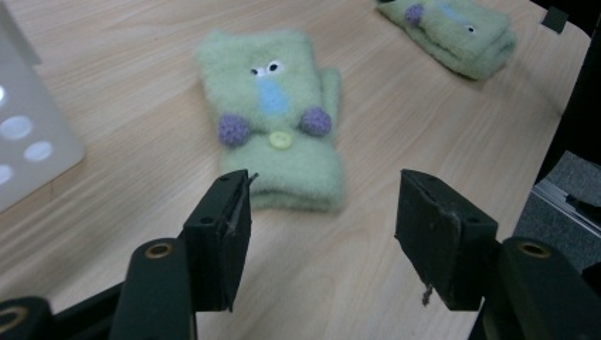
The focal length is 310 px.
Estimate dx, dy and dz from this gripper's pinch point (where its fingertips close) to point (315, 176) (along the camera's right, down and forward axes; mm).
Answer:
(-3, -5, 30)

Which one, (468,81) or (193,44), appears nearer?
(193,44)

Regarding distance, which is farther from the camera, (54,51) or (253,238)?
(54,51)

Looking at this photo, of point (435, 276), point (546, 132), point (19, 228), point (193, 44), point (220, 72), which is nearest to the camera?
point (435, 276)

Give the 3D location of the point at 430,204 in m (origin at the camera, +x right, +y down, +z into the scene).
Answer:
(0.034, 0.009, 0.080)

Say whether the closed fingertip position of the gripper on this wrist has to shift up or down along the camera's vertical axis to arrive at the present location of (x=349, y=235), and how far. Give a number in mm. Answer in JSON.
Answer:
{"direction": "down", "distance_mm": 25}

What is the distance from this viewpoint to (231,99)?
0.153m

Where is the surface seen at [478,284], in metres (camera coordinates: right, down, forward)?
(0.041, 0.026, 0.071)

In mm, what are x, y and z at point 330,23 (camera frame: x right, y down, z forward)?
(23, -114, 237)

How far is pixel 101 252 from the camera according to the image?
0.125m

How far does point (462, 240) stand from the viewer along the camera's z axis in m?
0.068

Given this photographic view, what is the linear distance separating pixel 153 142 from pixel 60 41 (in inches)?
3.59

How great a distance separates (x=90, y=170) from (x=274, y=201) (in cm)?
8.6

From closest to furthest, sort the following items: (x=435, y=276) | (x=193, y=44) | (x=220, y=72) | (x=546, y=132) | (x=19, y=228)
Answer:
(x=435, y=276) < (x=19, y=228) < (x=220, y=72) < (x=193, y=44) < (x=546, y=132)

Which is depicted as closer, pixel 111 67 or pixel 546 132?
pixel 111 67

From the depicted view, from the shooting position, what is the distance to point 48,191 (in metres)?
0.133

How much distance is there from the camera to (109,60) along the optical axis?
177mm

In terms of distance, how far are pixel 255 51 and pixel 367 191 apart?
0.332 ft

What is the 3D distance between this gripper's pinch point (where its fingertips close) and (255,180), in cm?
3.9

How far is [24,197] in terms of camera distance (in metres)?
0.127

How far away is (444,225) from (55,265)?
0.459 ft

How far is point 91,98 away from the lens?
0.161 meters

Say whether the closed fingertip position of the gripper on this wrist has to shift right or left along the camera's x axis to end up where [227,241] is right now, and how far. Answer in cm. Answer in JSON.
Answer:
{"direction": "left", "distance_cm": 2.7}

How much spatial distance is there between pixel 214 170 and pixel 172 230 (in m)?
0.035

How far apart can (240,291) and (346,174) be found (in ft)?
0.263

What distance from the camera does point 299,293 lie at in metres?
0.131

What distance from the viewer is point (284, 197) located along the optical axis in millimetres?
145
